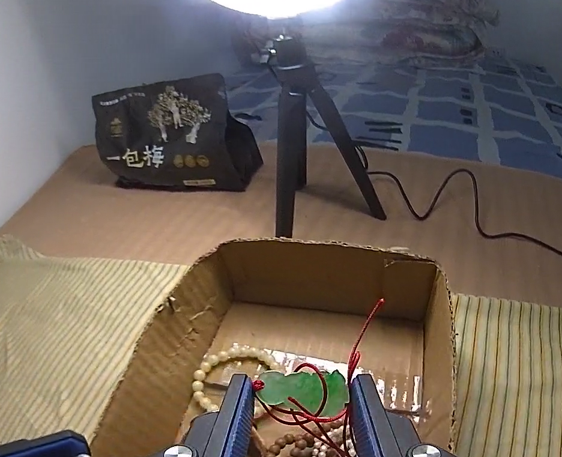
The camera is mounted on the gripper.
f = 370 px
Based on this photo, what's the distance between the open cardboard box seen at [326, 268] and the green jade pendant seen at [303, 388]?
146 millimeters.
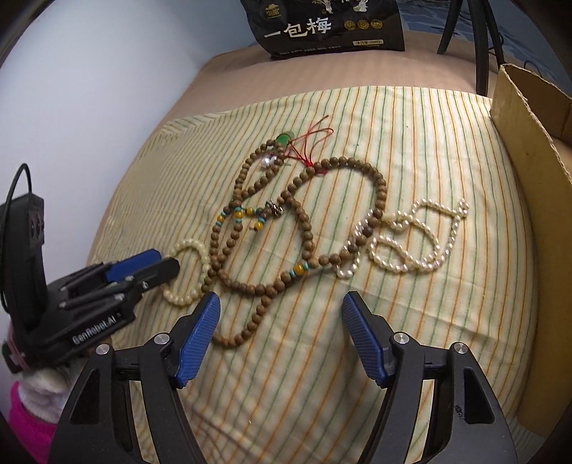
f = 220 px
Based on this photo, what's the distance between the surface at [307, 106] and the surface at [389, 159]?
107 millimeters.
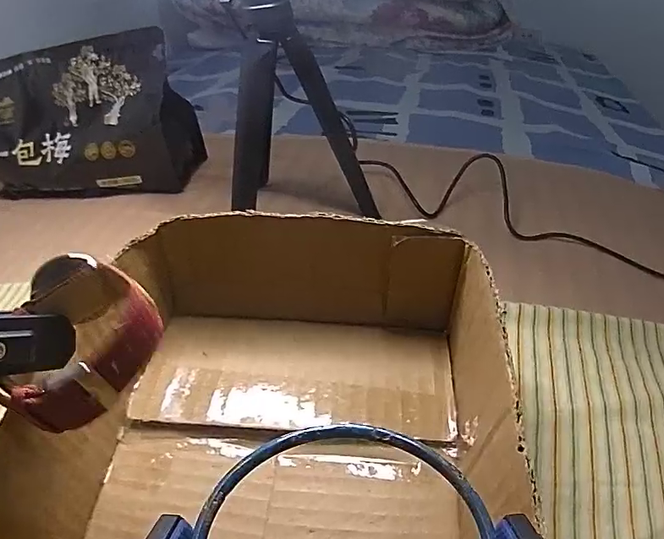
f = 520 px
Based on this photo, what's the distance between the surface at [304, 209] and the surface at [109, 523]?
274 millimeters.
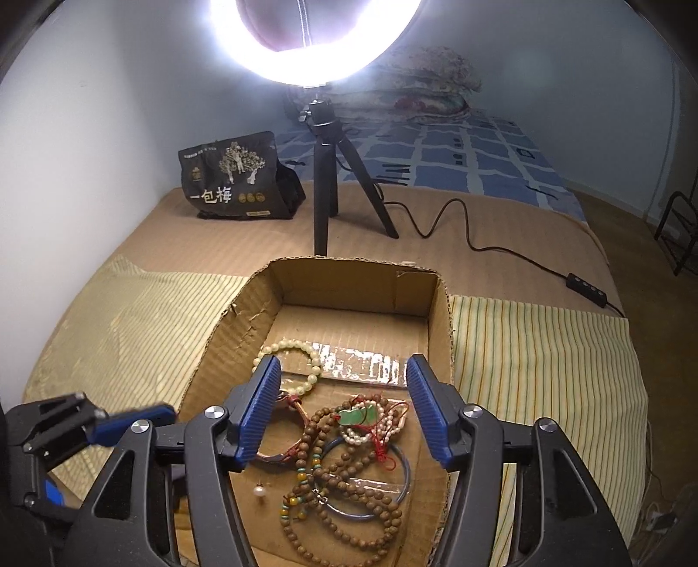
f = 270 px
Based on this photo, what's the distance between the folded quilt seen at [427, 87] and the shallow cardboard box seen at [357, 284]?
882 millimeters.
